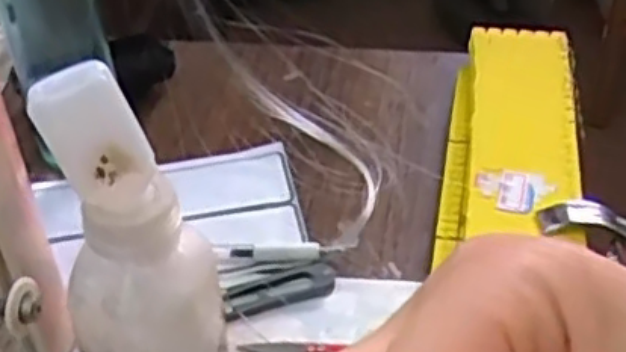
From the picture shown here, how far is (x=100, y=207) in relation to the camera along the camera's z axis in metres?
0.356

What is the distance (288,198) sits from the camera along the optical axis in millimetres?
554

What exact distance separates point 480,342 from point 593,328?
0.83 inches

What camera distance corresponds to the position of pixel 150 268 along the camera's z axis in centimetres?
37.5

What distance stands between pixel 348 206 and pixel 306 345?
0.354 feet

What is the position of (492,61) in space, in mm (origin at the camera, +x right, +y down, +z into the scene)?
(124, -80, 615)

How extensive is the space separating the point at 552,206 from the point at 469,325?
369 mm

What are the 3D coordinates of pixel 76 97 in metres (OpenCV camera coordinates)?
(-0.088, -0.029, 0.331)

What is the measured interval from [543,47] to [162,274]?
35.1 centimetres

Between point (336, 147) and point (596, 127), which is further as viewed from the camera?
point (596, 127)

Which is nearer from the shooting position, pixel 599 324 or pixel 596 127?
pixel 599 324

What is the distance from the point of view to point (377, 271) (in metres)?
0.497

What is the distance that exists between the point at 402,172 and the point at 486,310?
0.415m

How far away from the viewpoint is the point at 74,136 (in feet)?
1.108

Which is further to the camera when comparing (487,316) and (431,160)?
(431,160)

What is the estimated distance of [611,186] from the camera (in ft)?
4.866

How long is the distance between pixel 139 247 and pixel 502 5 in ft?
5.189

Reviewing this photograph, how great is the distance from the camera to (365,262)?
504mm

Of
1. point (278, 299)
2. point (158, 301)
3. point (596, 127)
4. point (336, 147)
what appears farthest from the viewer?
point (596, 127)

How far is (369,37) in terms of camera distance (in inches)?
69.19

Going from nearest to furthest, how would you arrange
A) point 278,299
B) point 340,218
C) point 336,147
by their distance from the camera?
point 278,299 < point 340,218 < point 336,147

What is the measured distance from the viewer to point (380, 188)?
1.815 feet

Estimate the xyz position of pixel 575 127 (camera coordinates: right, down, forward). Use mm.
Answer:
(162, -30, 546)
